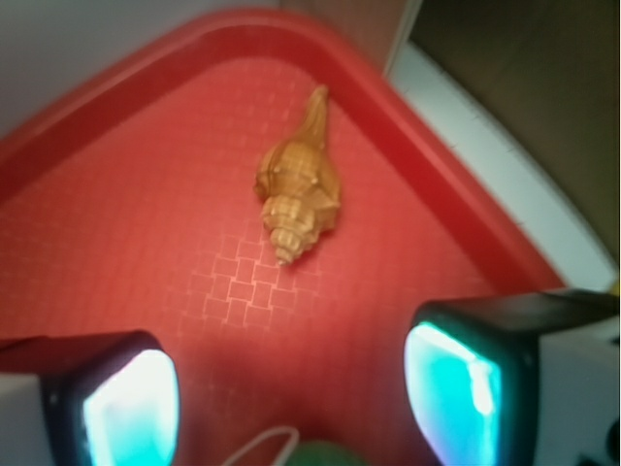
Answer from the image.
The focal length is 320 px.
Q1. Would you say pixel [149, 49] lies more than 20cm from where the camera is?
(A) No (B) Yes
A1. (A) No

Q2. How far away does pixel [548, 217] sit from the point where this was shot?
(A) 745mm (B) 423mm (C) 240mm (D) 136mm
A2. (D) 136mm

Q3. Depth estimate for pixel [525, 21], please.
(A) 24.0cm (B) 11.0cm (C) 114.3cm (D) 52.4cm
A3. (B) 11.0cm

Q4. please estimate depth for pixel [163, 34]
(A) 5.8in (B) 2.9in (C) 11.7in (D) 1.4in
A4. (A) 5.8in

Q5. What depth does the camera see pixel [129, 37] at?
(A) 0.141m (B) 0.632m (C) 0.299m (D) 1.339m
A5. (A) 0.141m

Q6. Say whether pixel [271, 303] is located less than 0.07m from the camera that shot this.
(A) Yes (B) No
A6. (B) No

